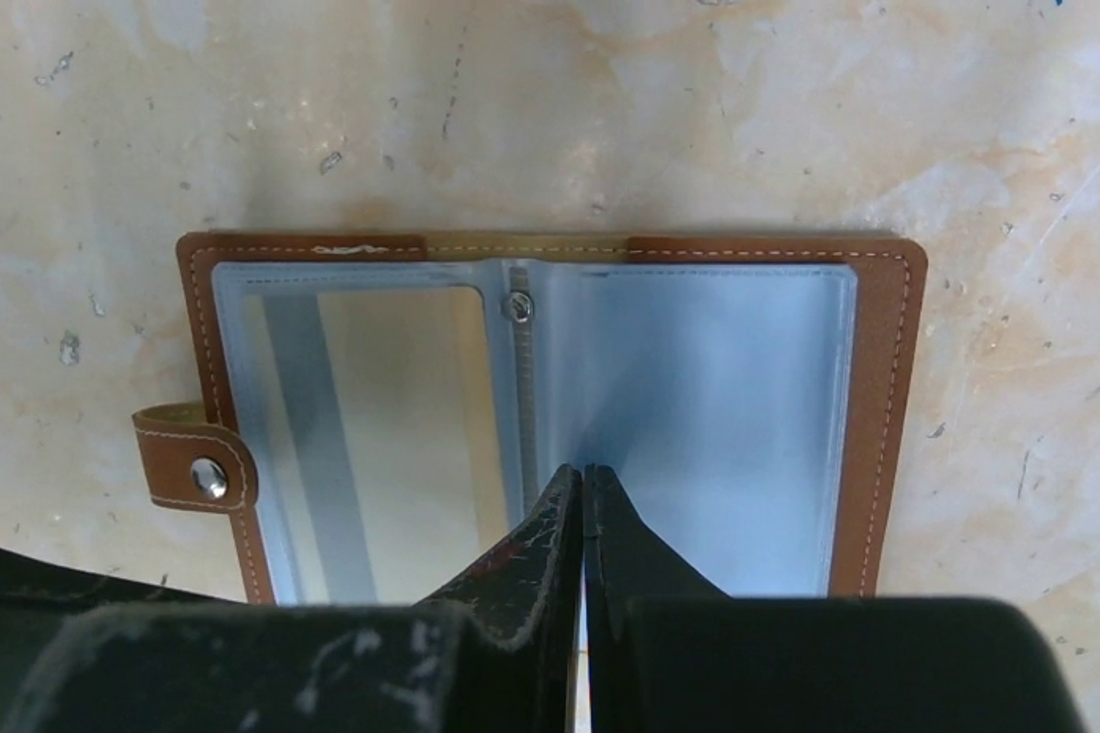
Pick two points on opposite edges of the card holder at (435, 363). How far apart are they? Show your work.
True size ≈ 17.2 cm
Edges: (136, 417), (900, 422)
Size in the image = √((900 − 136)² + (422 − 417)²) = 764 px
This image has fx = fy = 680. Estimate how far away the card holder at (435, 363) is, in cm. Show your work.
Distance from the camera = focal length × true size / size in the image = 680 × 17.2 / 764 = 15.3 cm
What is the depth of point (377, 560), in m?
0.172
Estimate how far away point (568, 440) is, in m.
0.156
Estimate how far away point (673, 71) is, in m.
0.131
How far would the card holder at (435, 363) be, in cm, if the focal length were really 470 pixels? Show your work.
Distance from the camera = focal length × true size / size in the image = 470 × 17.2 / 764 = 10.6 cm
